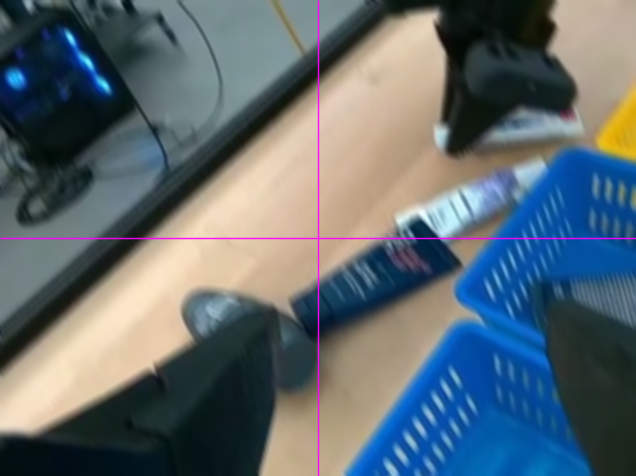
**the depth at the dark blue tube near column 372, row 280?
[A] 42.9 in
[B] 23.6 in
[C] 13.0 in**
C

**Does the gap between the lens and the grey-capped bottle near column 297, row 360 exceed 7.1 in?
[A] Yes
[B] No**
A

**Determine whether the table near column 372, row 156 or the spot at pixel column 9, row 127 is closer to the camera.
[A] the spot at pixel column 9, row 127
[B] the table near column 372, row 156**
B

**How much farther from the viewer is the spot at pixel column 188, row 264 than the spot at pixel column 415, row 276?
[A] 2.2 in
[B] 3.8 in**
B

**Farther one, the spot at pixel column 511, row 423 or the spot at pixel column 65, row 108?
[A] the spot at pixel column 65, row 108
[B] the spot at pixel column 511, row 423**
A

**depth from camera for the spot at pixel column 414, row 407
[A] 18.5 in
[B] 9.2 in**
B

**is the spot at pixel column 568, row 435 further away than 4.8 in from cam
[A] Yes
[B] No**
A

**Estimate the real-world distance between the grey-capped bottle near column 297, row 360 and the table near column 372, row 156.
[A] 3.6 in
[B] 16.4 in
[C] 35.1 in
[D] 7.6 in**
D

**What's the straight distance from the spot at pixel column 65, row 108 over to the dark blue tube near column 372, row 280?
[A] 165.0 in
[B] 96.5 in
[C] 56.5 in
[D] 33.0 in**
B

